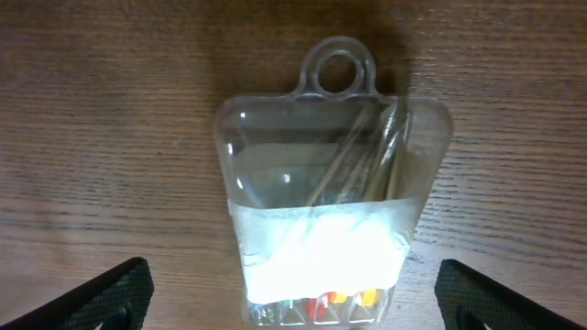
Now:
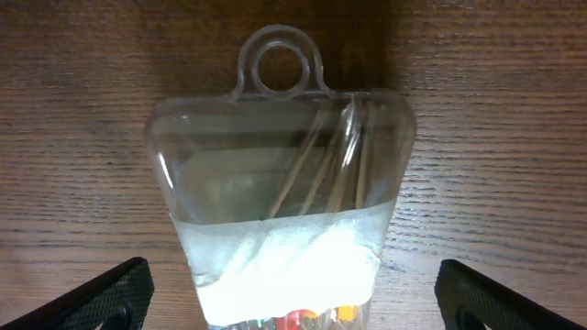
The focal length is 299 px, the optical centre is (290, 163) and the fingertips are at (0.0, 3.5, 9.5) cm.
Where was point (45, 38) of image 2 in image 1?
[115, 38]
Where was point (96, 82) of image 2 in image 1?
[156, 79]
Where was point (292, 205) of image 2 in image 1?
[329, 195]
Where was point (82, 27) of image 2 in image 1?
[150, 29]
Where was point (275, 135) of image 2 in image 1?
[314, 131]
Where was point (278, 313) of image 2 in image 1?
[312, 295]
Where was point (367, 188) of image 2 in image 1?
[399, 182]
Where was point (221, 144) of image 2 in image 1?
[268, 138]
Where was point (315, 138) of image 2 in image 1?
[357, 136]
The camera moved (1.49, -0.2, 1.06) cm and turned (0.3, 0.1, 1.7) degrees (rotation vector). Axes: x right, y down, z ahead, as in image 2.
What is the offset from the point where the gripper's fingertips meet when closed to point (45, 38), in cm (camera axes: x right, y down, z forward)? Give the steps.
Match in image 1: (115, 38)
Lens distortion: small
Without the rotation = (115, 38) rotated by (-0.3, -0.1, -1.7) degrees = (111, 45)
Parallax in x = 111 - 45 = 66 px
Pixels from centre = 111 - 290 = -179 px
Depth = (focal length · move right - pixels from centre · move ahead) / parallax = (299 · 1.49 - (-179) · 1.06) / 66 = (445.51 - (-189.74)) / 66 = 635.25 / 66 = 9.6 cm
Right of the camera = (x - centre x) · depth / focal length = (45 - 290) · 9.6 / 299 = -7.9 cm
Down from the camera = (y - centre y) · depth / focal length = (38 - 163) · 9.6 / 299 = -4.0 cm
Offset = (right, down, depth) - fingertips = (-7.9, -4.0, 9.6) - (0.0, 3.5, 9.5) = (-7.9, -7.5, 0.1) cm
Between the fingers? no
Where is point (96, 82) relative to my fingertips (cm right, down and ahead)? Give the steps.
Match in image 1: (156, 79)
Lens distortion: small
Without the rotation = (156, 79) rotated by (-0.3, -0.1, -1.7) degrees = (153, 85)
Parallax in x = 153 - 96 = 57 px
Pixels from centre = 153 - 290 = -137 px
Depth = (focal length · move right - pixels from centre · move ahead) / parallax = (299 · 1.49 - (-137) · 1.06) / 57 = (445.51 - (-145.22)) / 57 = 590.73 / 57 = 10.4 cm
Right of the camera = (x - centre x) · depth / focal length = (96 - 290) · 10.4 / 299 = -6.7 cm
Down from the camera = (y - centre y) · depth / focal length = (82 - 163) · 10.4 / 299 = -2.8 cm
Offset = (right, down, depth) - fingertips = (-6.7, -2.8, 10.4) - (0.0, 3.5, 9.5) = (-6.7, -6.3, 0.9) cm
Between the fingers? no
